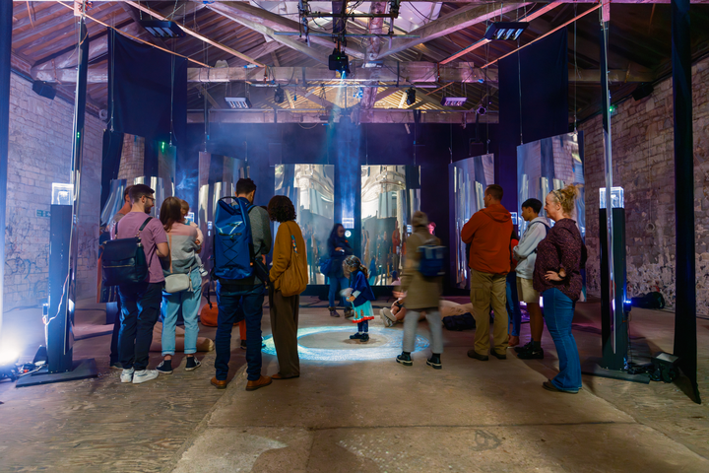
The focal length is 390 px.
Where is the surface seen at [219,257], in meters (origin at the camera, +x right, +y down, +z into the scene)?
(-1.06, 0.17, 3.08)

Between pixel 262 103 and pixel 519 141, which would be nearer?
pixel 519 141

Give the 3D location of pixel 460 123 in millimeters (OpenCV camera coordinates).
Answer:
(2870, -3057, 10695)

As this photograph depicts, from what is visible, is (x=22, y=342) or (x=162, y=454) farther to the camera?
(x=22, y=342)

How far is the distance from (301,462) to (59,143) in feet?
30.5

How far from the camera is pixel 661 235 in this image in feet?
25.0

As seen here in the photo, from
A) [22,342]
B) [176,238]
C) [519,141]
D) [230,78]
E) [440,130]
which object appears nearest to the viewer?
[176,238]

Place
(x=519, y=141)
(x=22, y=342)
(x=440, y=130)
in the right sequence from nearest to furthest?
(x=22, y=342) → (x=519, y=141) → (x=440, y=130)

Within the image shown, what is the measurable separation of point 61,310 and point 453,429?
345 centimetres

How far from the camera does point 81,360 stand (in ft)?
12.5

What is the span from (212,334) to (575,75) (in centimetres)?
815

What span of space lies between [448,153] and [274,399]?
904 centimetres

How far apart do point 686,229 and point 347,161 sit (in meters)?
7.75

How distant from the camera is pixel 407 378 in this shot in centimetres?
336

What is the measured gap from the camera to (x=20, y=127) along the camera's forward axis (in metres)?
7.34

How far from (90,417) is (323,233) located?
6.81m

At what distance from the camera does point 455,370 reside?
3.63 metres

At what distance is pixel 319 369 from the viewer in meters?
3.64

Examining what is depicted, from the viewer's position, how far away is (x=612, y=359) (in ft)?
11.5

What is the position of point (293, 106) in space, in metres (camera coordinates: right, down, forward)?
(-1.91, -4.09, 12.45)

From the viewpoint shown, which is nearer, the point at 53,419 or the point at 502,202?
the point at 53,419

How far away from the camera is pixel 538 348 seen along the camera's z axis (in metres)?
4.06

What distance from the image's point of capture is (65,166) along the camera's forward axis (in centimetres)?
848
